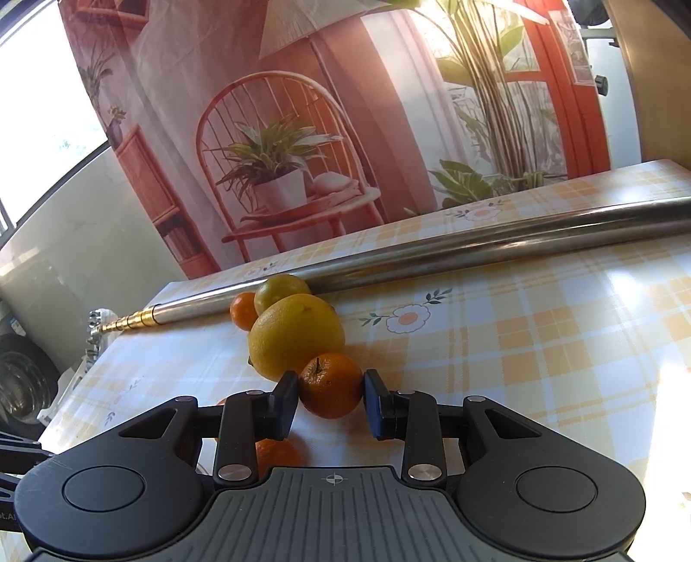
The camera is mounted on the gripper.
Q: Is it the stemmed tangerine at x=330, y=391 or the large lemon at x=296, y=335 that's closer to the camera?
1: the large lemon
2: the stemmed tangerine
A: 2: the stemmed tangerine
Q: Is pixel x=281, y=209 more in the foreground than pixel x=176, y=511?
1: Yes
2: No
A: 2: No
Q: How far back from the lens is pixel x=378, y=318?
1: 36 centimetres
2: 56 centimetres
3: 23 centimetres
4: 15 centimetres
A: 3: 23 centimetres
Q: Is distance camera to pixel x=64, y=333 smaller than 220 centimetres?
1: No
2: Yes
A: 2: Yes
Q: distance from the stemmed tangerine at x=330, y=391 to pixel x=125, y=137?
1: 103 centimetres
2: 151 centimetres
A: 1: 103 centimetres
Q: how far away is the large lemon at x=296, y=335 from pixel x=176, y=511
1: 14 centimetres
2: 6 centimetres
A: 1: 14 centimetres
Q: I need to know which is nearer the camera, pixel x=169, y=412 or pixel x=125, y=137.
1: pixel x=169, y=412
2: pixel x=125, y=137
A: 1: pixel x=169, y=412
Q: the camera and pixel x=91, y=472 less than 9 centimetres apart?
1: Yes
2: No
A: 1: Yes
